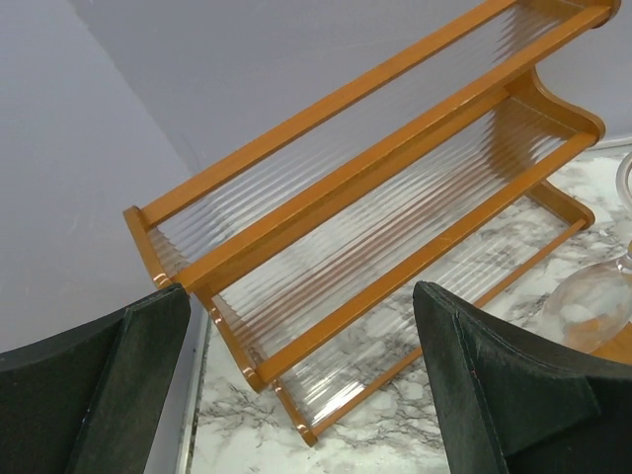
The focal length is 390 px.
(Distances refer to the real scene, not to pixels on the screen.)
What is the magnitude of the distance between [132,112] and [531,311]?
0.619 metres

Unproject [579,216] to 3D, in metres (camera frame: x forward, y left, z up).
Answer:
(0.543, -0.368, 0.036)

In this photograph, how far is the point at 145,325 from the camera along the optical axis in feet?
0.363

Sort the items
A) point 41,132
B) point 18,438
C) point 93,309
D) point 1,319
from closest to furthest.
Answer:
point 18,438 < point 1,319 < point 41,132 < point 93,309

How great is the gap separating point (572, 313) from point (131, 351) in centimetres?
34.9

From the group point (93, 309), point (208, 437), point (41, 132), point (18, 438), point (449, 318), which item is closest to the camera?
point (18, 438)

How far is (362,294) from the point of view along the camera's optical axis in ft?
1.323

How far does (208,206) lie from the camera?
1.180 ft

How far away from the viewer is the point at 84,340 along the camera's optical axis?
0.287 ft

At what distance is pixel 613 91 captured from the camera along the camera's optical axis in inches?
22.57

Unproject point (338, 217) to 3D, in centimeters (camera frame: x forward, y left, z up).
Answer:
(65.9, -3.1, 4.2)

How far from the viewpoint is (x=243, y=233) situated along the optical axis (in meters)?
0.304

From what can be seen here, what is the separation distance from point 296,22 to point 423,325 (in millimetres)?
467

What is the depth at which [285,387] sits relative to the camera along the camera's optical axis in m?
0.514

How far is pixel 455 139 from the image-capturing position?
2.007ft

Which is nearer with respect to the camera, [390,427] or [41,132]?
[41,132]

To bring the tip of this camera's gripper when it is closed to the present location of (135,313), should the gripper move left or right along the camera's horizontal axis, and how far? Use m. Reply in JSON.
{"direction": "left", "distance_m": 0.044}

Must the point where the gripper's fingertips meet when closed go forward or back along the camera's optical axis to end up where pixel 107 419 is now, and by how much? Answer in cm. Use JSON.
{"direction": "back", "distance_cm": 5.9}

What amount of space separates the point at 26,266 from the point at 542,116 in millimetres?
608

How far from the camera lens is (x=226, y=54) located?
51.9 cm

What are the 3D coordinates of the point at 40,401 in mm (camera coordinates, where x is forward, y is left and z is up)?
(69, 50, -29)

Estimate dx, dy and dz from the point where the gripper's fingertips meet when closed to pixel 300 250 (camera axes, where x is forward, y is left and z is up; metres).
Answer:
(0.493, 0.024, 0.005)

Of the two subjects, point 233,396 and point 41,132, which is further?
point 233,396

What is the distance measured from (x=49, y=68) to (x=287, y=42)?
277 mm

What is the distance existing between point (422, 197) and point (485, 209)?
0.730ft

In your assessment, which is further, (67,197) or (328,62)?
(328,62)

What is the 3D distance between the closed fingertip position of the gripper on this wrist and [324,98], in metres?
0.275
